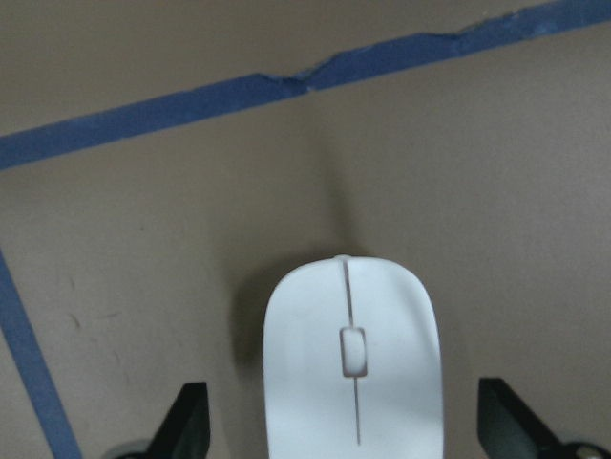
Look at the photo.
Q1. Is the mouse near (353, 358) within a radius of 1 cm around the gripper fingertips?
A1. Nope.

